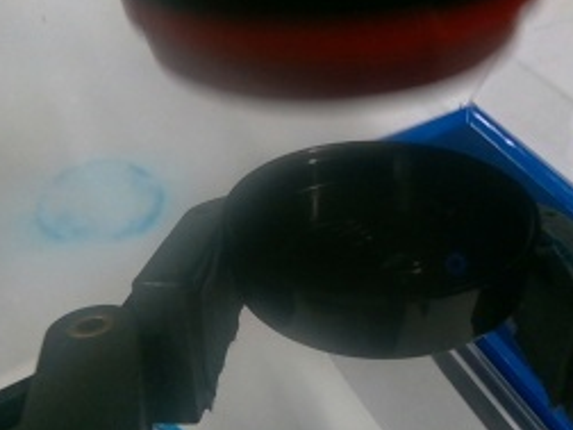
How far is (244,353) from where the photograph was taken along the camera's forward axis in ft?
0.528

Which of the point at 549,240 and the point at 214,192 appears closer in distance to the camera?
the point at 549,240

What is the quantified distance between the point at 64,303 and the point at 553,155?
0.219 m

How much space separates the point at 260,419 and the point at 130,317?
0.309 feet

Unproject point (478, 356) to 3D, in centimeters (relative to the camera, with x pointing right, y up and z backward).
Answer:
(6.0, -4.4, -15.0)

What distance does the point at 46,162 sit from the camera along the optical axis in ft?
0.713

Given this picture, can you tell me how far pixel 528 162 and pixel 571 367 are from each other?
0.494 feet

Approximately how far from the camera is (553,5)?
0.329 m

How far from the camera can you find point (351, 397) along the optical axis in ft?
0.498

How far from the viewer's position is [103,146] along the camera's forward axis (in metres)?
0.224

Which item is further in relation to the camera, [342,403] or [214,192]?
[214,192]

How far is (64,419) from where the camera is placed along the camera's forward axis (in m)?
0.051

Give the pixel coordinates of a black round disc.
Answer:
(383, 249)

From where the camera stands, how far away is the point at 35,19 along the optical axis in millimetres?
290

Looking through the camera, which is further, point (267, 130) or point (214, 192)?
point (267, 130)

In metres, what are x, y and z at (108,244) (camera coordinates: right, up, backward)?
(-0.066, -0.011, -0.190)

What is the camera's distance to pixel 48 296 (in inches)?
6.90

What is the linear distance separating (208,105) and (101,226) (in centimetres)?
8.2
